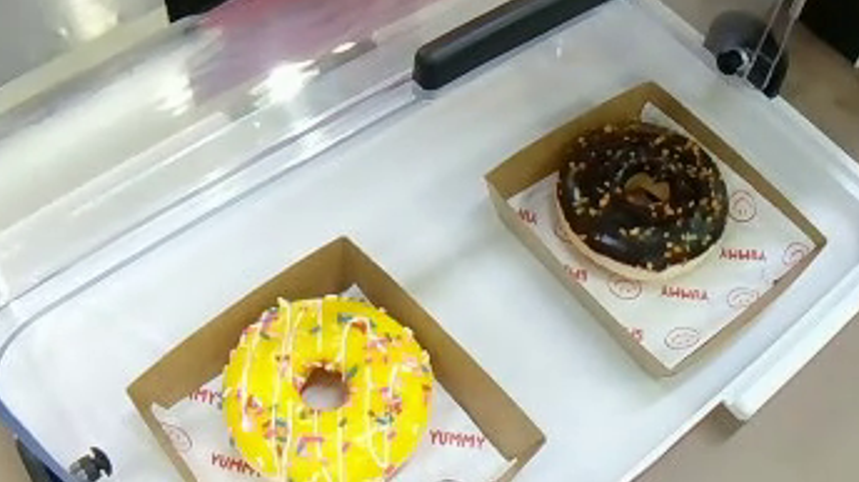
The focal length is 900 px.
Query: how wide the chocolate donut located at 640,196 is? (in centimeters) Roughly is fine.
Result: Around 9 cm
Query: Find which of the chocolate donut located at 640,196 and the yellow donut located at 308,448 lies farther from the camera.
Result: The chocolate donut
